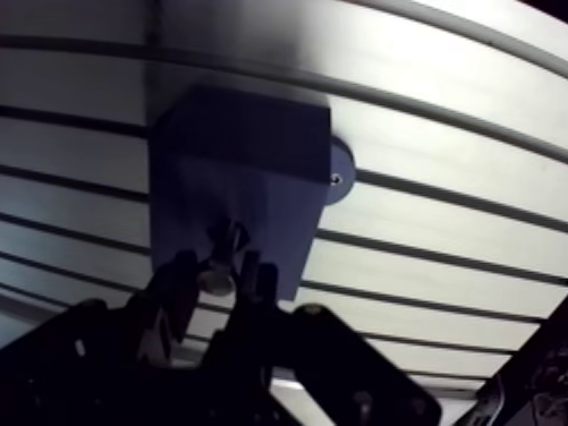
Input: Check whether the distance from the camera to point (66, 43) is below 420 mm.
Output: yep
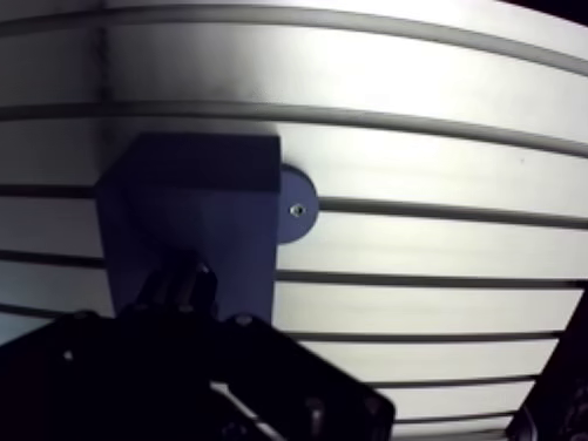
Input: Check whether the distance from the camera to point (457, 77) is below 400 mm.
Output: yep
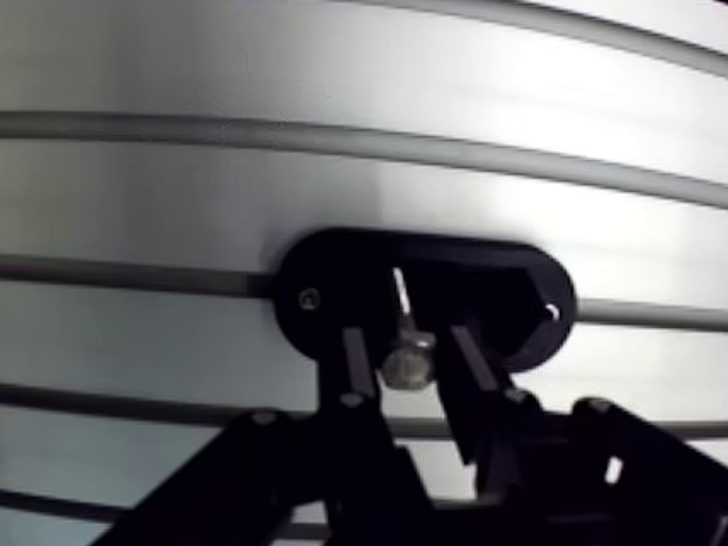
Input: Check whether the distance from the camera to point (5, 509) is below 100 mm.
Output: nope
